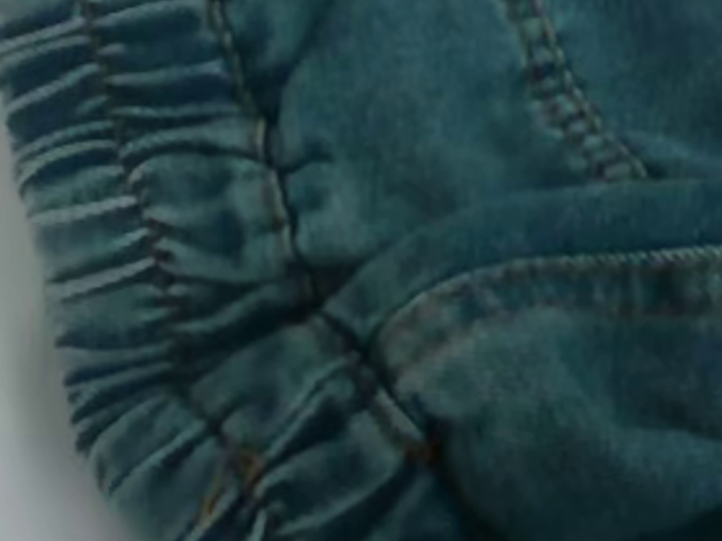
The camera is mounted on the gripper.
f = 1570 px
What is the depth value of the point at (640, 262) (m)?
0.266
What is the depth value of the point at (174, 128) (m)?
0.278
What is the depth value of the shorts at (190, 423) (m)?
0.257
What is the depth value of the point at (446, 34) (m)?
0.290
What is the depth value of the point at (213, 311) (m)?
0.266
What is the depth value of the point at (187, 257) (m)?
0.269
